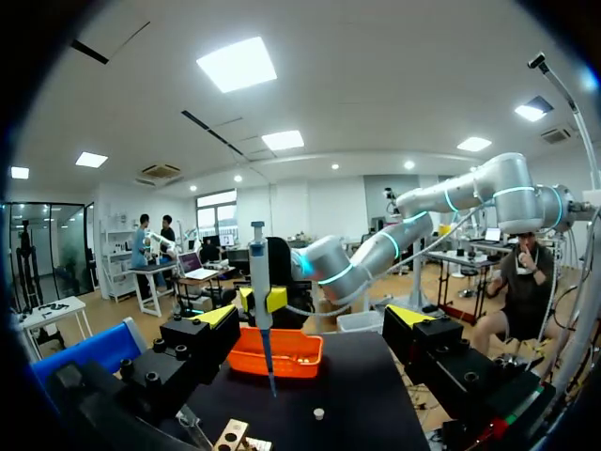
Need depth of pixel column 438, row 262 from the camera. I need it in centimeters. 446.9 cm
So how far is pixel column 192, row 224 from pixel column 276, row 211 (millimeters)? 2978 mm
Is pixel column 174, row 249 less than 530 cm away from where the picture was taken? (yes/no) yes
